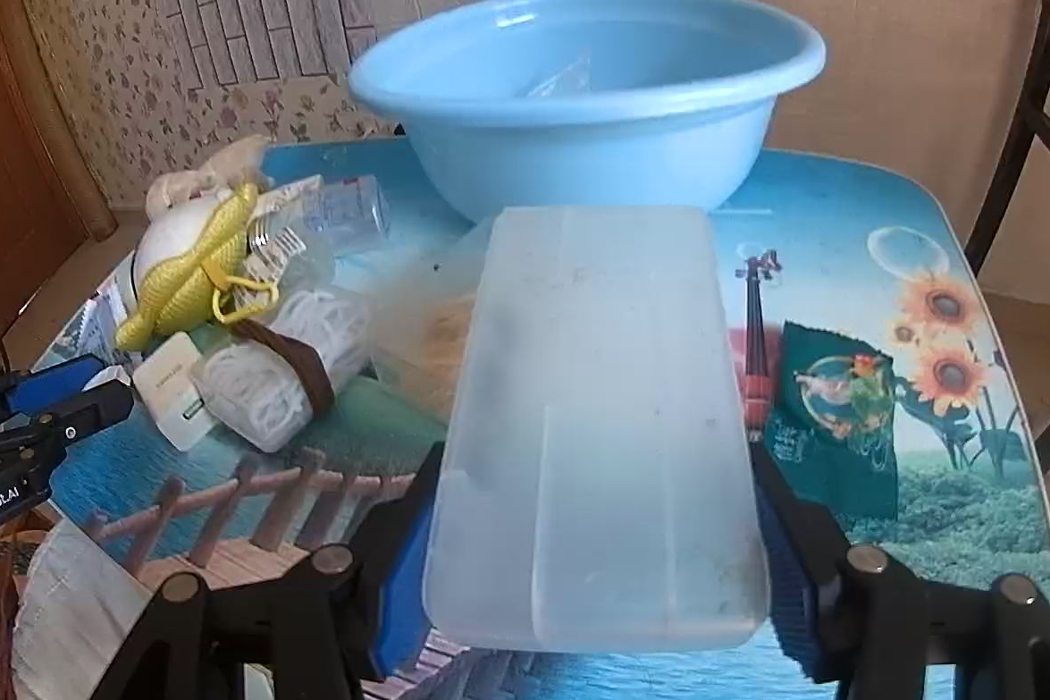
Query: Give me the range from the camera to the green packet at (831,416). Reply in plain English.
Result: Along the camera's viewing axis, the green packet at (831,416) is 18.1 centimeters out.
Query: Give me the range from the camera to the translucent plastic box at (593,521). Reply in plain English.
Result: Along the camera's viewing axis, the translucent plastic box at (593,521) is 9.5 centimeters out.
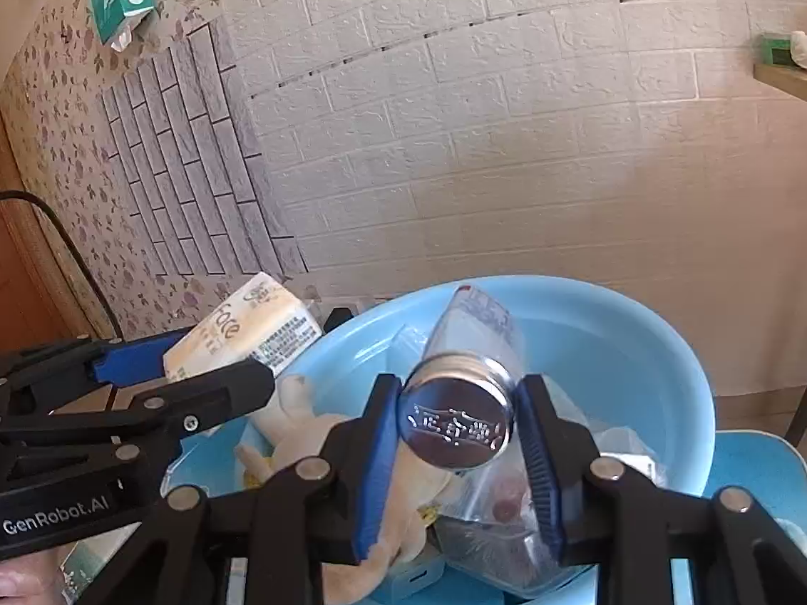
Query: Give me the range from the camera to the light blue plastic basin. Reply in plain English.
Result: Along the camera's viewing axis, the light blue plastic basin is 25.8 centimeters out.
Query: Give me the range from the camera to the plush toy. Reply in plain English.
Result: Along the camera's viewing axis, the plush toy is 23.2 centimeters out.
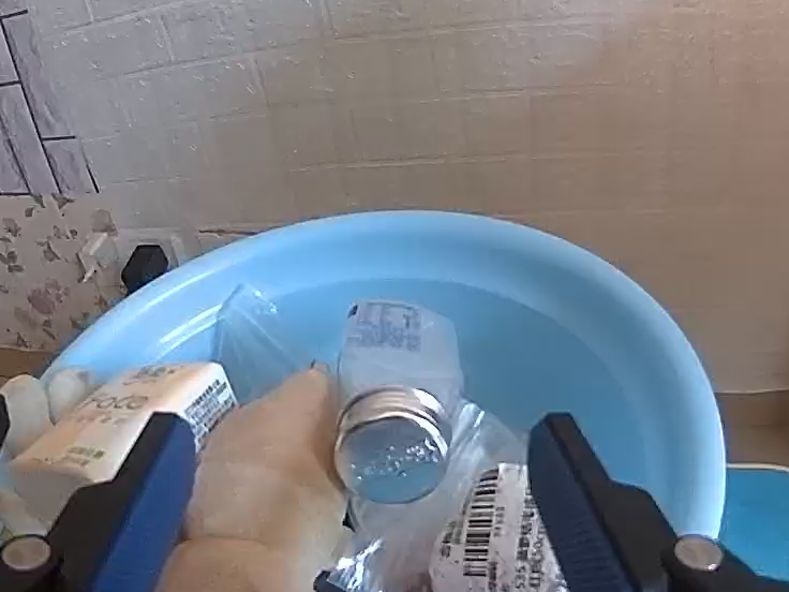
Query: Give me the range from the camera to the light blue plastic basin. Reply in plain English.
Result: Along the camera's viewing axis, the light blue plastic basin is 25.9 centimeters out.
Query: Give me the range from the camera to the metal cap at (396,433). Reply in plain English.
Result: Along the camera's viewing axis, the metal cap at (396,433) is 17.0 centimeters out.
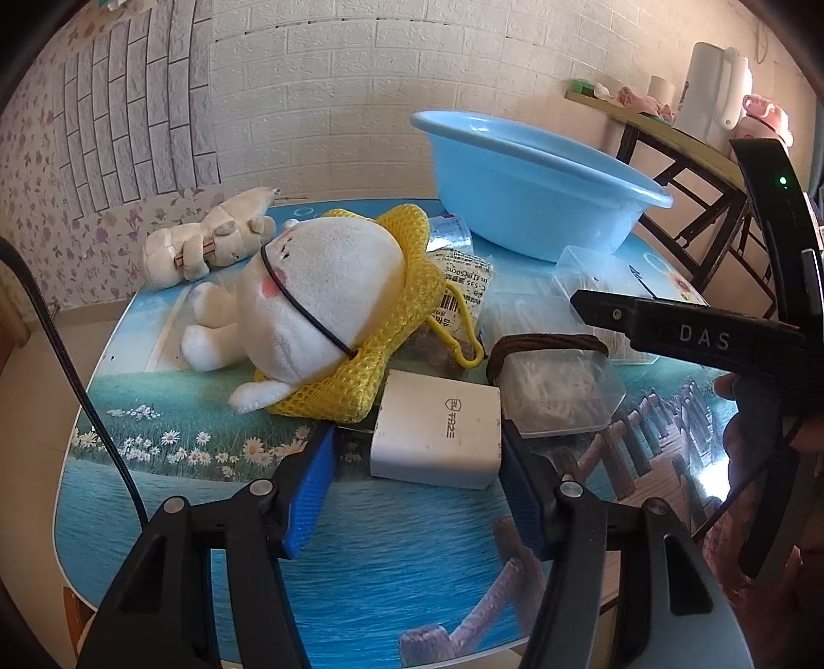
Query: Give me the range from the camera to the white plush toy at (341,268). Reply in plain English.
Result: Along the camera's viewing axis, the white plush toy at (341,268) is 10.7 centimeters out.
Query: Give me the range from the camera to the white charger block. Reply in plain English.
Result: Along the camera's viewing axis, the white charger block is 10.5 centimeters out.
